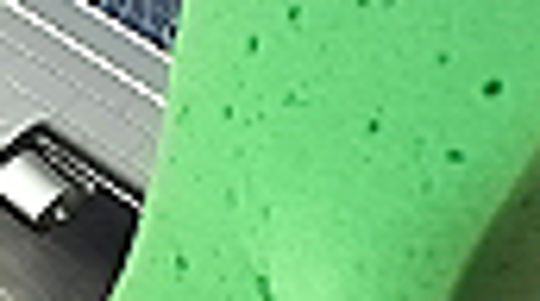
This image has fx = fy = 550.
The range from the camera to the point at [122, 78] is 42.6 in.
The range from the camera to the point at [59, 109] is 39.8 in.
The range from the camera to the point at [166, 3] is 41.3 in.
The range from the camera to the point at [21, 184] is 34.5 in.
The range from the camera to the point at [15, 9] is 44.3 in.
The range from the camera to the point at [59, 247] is 33.6 in.
